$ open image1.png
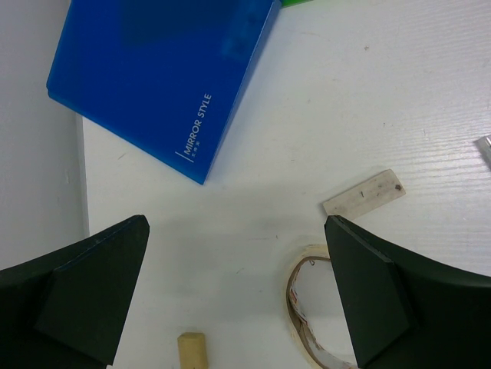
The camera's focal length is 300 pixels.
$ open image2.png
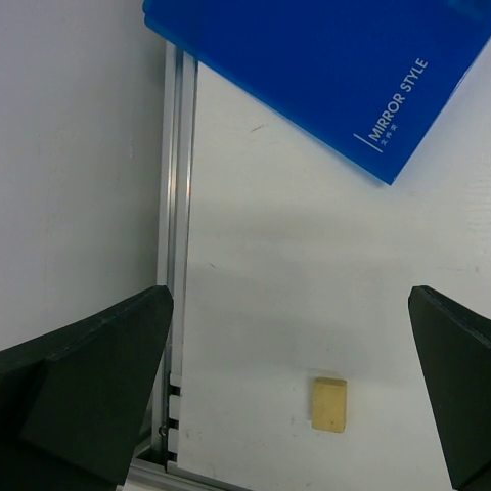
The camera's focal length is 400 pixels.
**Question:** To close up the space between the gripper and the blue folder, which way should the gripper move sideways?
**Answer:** Right.

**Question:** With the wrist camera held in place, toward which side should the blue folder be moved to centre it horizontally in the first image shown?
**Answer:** Right.

